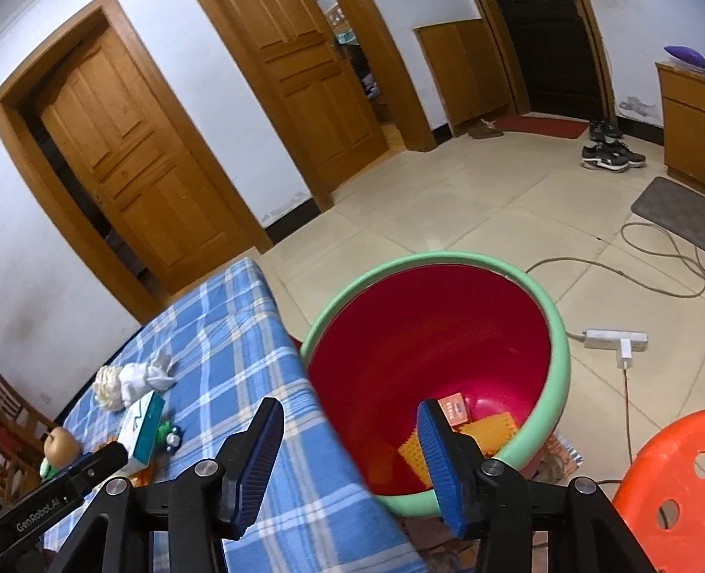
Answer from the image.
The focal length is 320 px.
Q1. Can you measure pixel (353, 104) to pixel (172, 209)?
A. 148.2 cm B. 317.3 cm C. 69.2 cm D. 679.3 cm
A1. A.

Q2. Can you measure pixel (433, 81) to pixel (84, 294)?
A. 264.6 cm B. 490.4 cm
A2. A.

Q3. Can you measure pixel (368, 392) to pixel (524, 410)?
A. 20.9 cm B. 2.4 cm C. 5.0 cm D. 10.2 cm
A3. A.

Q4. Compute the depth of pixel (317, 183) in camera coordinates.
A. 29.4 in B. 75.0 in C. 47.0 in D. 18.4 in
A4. B.

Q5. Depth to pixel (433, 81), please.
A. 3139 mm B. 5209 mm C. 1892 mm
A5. C.

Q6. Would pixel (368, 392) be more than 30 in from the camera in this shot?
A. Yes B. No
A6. B.

